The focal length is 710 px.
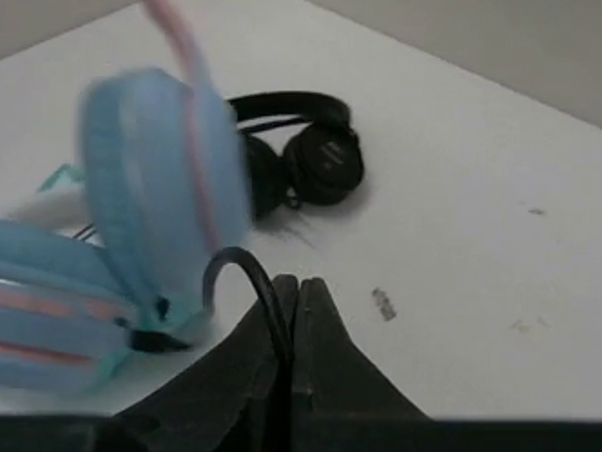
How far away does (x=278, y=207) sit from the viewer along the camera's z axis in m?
0.585

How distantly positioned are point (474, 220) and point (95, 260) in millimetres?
397

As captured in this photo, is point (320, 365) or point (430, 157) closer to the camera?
point (320, 365)

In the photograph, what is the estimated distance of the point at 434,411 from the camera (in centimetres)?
46.2

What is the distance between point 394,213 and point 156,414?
1.738ft

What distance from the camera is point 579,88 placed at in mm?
667

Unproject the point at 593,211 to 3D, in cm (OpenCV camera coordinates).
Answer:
(24.7, -1.2, 59.0)

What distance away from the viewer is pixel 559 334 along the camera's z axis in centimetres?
50.1

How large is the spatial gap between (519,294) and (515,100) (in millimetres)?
260

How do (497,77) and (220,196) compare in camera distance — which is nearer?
(220,196)

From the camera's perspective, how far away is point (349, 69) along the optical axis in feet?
2.512

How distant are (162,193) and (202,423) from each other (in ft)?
0.593

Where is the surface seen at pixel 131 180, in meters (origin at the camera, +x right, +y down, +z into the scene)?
(-0.058, -0.016, 0.246)

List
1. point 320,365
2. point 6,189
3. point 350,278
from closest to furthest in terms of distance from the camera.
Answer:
point 320,365 → point 350,278 → point 6,189

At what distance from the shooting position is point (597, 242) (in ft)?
1.854

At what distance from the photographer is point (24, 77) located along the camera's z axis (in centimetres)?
77.7

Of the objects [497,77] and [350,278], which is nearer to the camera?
[350,278]

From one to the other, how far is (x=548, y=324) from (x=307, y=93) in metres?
0.318

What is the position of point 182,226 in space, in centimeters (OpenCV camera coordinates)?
(-4.2, 0.0, 25.6)

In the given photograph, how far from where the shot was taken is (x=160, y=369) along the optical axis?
1.625 ft

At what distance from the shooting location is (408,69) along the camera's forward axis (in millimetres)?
761

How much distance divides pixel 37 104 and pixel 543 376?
55.5 cm

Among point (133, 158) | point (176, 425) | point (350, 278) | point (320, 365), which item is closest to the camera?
point (176, 425)
